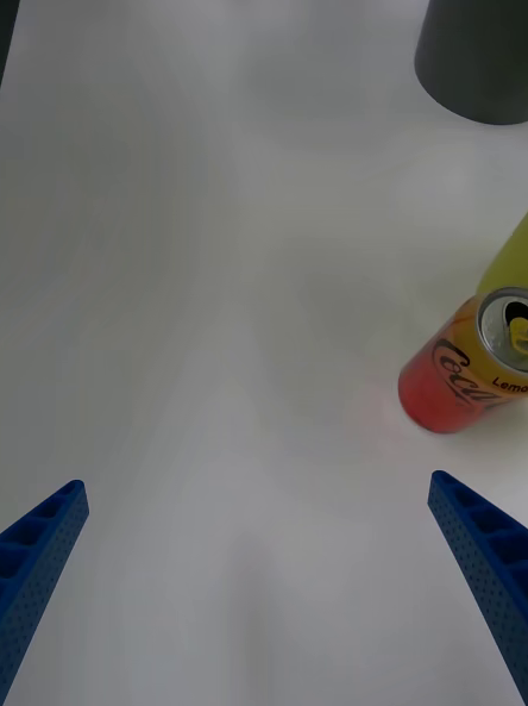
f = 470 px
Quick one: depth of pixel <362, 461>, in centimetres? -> It's about 32.9 cm away.
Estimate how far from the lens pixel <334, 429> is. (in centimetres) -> Close to 33.7 cm.
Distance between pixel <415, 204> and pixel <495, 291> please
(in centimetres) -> Best guess: 20.6 cm.
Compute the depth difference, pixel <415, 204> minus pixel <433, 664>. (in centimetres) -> The gap is 14.5 cm.
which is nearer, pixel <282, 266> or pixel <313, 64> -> Should be pixel <282, 266>.
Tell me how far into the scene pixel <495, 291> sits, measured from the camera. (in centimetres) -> I'd say 25.4 cm.
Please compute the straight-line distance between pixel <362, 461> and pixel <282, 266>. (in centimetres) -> 16.8 cm or so.
